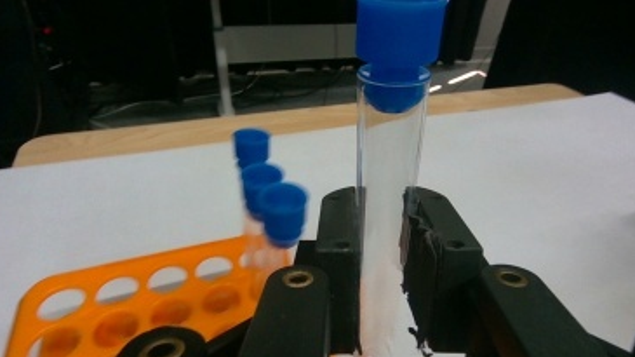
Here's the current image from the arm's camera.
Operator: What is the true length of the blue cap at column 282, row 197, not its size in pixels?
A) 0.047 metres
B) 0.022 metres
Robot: B)
